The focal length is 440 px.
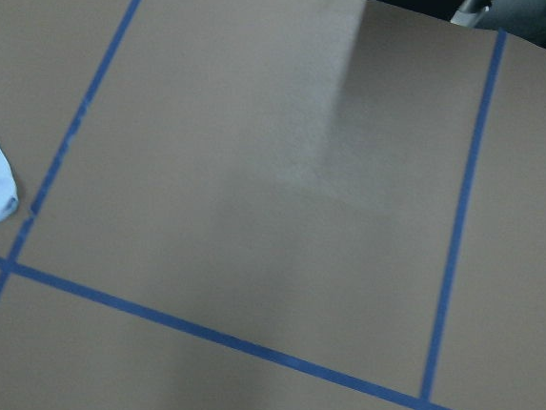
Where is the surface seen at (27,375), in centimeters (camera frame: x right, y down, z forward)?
(-21.9, 15.2, 38.9)

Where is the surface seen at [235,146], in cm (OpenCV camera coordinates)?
(-3.8, -6.0, 45.4)

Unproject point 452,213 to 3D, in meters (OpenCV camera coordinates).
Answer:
(0.178, 0.008, 0.439)

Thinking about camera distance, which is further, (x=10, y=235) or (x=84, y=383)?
(x=10, y=235)

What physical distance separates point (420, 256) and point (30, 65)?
1.489 feet

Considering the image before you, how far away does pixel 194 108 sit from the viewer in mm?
465

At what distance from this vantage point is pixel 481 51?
491mm

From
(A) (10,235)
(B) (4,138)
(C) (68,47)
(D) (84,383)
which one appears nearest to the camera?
(D) (84,383)

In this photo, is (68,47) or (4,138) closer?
(4,138)

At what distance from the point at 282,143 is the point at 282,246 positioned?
10.8 cm

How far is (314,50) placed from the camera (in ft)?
1.599

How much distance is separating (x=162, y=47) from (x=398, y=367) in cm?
40.6

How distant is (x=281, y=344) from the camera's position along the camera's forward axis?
401 millimetres

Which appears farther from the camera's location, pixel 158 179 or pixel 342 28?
pixel 342 28

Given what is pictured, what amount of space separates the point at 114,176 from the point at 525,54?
463 mm

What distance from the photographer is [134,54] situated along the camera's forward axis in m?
0.480

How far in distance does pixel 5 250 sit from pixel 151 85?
0.219m

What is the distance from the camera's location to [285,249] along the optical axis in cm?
42.6

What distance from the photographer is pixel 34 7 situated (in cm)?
49.4

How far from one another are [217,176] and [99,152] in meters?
0.124

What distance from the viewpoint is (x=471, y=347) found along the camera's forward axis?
404mm

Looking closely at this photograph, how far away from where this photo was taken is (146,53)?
0.481 metres

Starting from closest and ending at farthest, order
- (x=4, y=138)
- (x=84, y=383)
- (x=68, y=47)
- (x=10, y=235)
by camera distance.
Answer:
(x=84, y=383) < (x=10, y=235) < (x=4, y=138) < (x=68, y=47)
